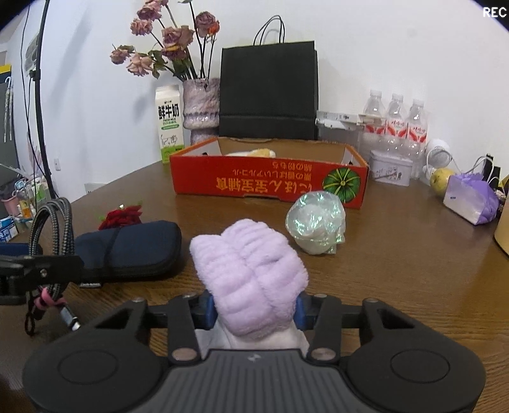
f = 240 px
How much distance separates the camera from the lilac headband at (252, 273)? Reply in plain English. About 11.6 cm.
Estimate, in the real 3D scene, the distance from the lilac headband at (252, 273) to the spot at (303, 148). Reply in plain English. ~48.6 cm
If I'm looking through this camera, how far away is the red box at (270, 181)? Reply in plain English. Looks like 36.3 cm.
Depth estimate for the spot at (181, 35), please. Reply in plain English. Around 41.5 cm.
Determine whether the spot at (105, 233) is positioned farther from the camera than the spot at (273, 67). No
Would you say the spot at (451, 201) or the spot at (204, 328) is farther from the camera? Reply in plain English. The spot at (451, 201), I'd say.
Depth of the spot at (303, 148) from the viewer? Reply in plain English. 53.6 cm or so.
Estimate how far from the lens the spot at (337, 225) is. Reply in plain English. Estimated at 21.8 cm.
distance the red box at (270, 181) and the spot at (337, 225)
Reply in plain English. ~17.0 cm
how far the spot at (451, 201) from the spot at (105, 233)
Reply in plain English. Best guess: 58.7 cm.
